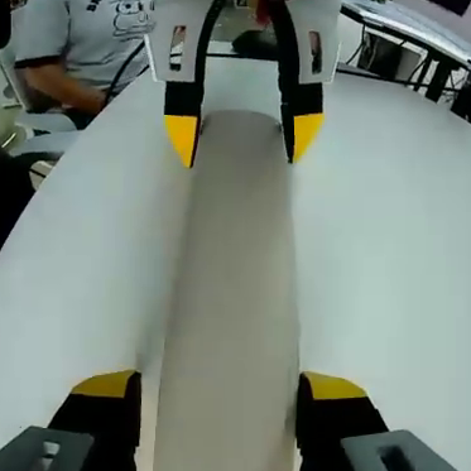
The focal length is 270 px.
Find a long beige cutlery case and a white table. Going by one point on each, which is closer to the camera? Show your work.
Long beige cutlery case: pixel (230, 307), depth ≈ 10.2 cm
White table: pixel (413, 231), depth ≈ 16.1 cm
Comparison: 10.2 < 16.1
Closer: long beige cutlery case
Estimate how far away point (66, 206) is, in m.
0.171
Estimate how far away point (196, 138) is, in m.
0.160
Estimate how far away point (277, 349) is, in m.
0.098
